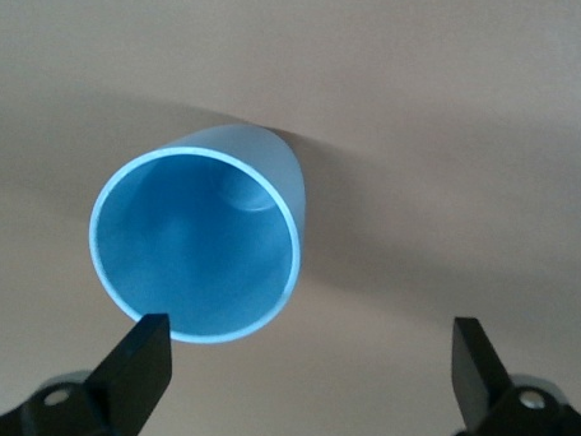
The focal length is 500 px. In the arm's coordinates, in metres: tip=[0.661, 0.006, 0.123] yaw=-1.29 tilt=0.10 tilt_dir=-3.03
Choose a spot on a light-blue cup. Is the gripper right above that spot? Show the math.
Light-blue cup: at (196, 223)
Spot straight below the gripper: (331, 207)
Error right in the picture ≈ -0.069 m
Error up in the picture ≈ 0.003 m
Picture right, in the arm's axes = (cos(yaw), sin(yaw)) = (cos(-1.29), sin(-1.29)) = (0.277, -0.961)
Picture up, in the arm's axes = (-sin(yaw), cos(yaw)) = (0.961, 0.277)
Move = error right × picture right + error up × picture up = -0.069 × (0.277, -0.961) + 0.003 × (0.961, 0.277) = (-0.016, 0.067) m
New position = tip + move = (0.661, 0.006) + (-0.016, 0.067) = (0.645, 0.073) m
Length of the move = √((-0.016)² + 0.067²) = 0.069 m
Lined up (within 0.02 m)? 0.069 ≥ 0.02, so no
